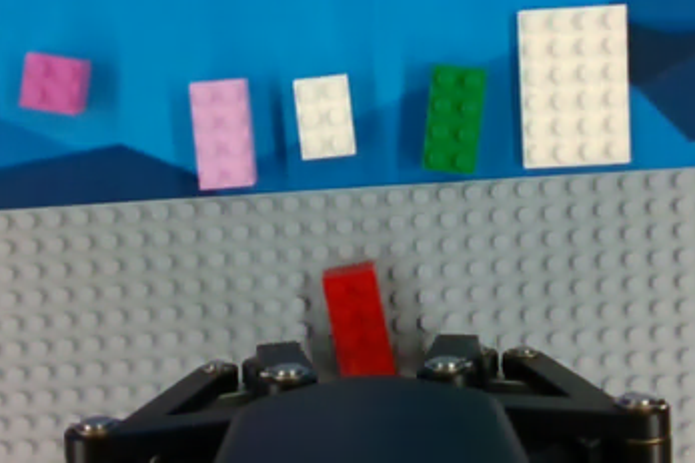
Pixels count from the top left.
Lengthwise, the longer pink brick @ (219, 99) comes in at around 3.2 centimeters.
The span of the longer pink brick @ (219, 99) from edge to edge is 1.7 centimeters.
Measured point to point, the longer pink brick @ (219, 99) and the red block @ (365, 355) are 9.0 centimeters apart.
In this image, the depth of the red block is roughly 27.6 centimeters.
